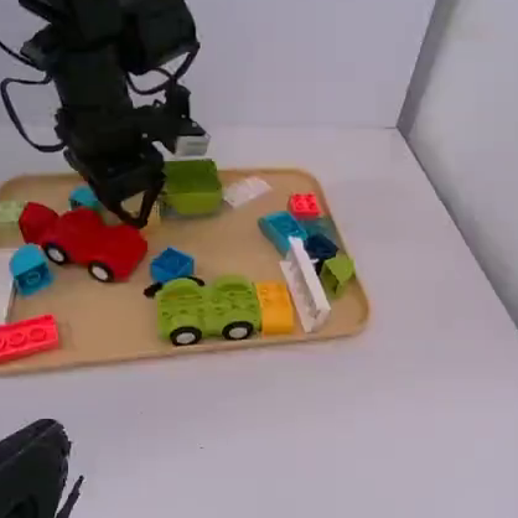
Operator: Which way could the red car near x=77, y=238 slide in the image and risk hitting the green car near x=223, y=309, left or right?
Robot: right
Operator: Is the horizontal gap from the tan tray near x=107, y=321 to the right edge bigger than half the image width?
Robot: yes
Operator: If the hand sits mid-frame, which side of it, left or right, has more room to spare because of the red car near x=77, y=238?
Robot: right
